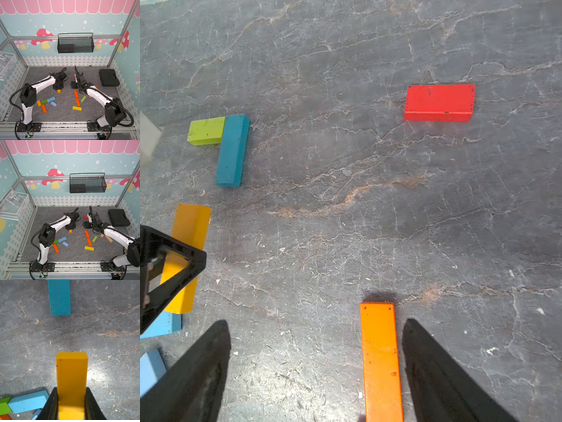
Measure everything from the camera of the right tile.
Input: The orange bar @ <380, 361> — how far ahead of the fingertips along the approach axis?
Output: 0.060 metres
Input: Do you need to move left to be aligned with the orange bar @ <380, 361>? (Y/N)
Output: N
